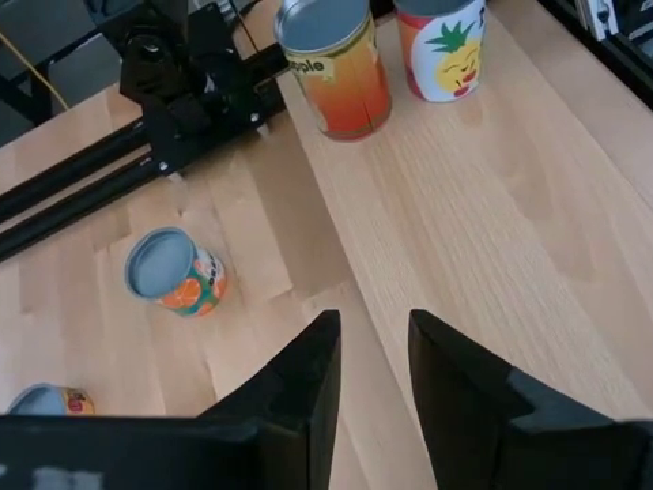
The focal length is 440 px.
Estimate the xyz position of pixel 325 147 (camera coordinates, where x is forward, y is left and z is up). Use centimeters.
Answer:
(37.3, 0.1, 8.2)

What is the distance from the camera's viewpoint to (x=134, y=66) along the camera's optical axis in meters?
0.36

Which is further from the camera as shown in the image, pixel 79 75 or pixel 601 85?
pixel 79 75

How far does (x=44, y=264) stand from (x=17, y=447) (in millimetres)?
518

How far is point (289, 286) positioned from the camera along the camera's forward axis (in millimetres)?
382

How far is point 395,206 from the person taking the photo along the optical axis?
0.33 meters

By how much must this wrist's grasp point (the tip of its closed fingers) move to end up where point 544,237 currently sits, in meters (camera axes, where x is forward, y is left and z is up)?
(0.184, -0.136, 0.025)

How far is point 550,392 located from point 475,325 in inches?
9.09

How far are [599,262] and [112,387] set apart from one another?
0.40 metres

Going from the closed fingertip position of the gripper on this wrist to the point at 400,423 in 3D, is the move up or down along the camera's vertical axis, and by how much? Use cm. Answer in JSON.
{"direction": "down", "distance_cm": 10.9}

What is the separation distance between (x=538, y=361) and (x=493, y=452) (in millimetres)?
235

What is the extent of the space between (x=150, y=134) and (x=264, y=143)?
0.12 meters

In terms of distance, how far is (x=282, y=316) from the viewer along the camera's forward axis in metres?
0.37

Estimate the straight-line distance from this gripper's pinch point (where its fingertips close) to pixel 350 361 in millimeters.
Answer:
243

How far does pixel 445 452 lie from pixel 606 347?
0.23m

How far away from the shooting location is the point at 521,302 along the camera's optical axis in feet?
0.93

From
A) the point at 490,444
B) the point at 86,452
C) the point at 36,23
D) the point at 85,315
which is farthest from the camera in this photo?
the point at 36,23

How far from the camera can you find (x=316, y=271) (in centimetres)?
38.1

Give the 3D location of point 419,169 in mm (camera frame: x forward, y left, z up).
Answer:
(341, -72, 58)

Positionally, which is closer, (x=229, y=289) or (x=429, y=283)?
(x=429, y=283)

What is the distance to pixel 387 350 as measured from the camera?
0.29 m

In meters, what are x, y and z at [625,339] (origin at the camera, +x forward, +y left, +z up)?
(0.257, -0.178, -0.056)

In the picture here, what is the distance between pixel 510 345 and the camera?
274 mm

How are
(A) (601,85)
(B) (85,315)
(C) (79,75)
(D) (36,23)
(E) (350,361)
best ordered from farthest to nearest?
(D) (36,23) → (C) (79,75) → (B) (85,315) → (A) (601,85) → (E) (350,361)

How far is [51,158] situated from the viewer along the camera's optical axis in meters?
0.53

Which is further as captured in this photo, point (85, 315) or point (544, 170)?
point (85, 315)

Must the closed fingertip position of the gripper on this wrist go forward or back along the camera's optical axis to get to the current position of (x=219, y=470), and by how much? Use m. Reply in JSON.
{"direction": "back", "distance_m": 0.073}
